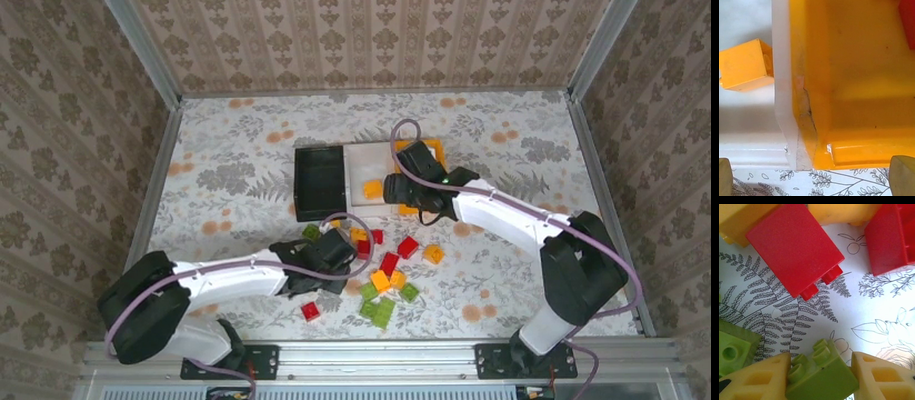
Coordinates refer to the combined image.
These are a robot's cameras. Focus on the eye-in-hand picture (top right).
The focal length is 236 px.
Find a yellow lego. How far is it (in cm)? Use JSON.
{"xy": [744, 64], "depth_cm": 18.4}
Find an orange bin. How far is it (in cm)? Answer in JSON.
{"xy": [902, 141], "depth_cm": 14.2}
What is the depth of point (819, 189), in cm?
19.3
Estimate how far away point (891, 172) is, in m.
0.09
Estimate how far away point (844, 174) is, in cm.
19.0
